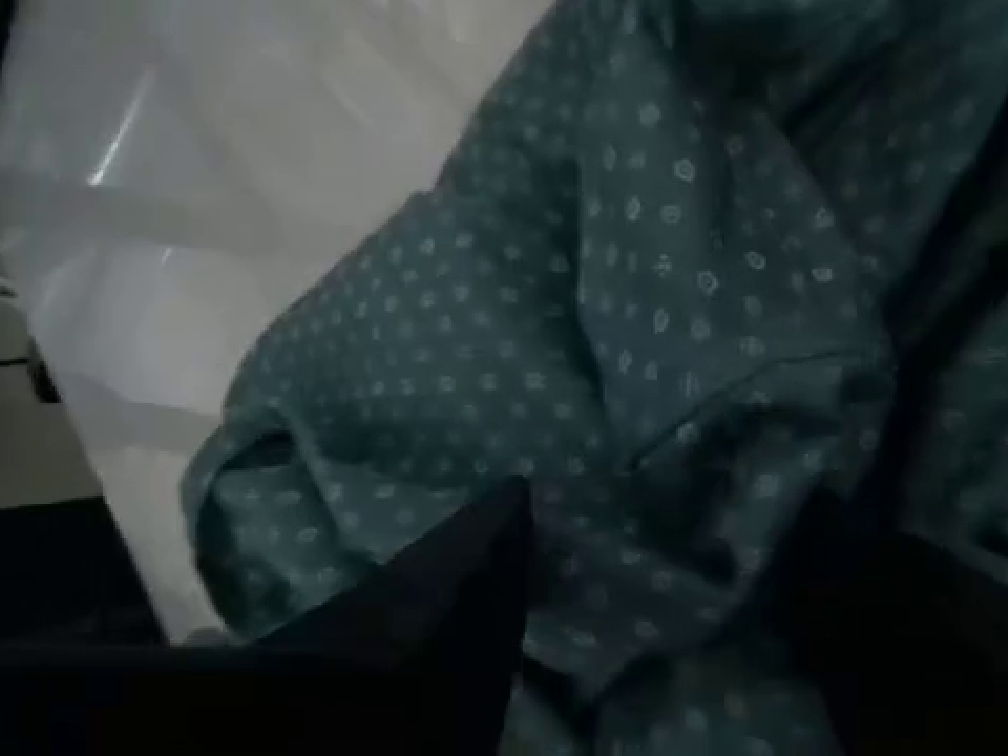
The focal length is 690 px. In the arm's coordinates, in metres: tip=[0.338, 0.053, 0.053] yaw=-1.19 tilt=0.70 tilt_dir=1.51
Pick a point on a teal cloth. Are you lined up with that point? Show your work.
Teal cloth: at (738, 250)
Where the gripper would land if lowered vertically: (674, 491)
Offset right in the image ≈ 0.005 m
Offset up in the image ≈ 0.040 m
Image right, in the arm's axes = (cos(yaw), sin(yaw)) = (cos(-1.19), sin(-1.19)) = (0.372, -0.928)
Image up, in the arm's axes = (-sin(yaw), cos(yaw)) = (0.928, 0.372)
Move = offset right · image right + offset up · image up = 0.005 · (0.372, -0.928) + 0.040 · (0.928, 0.372) = (0.039, 0.010) m
New position = tip + move = (0.338, 0.053) + (0.039, 0.010) = (0.377, 0.063) m
Distance to move = √(0.039² + 0.010²) = 0.040 m
Lined up (within 0.02 m)? 0.040 ≥ 0.02, so no
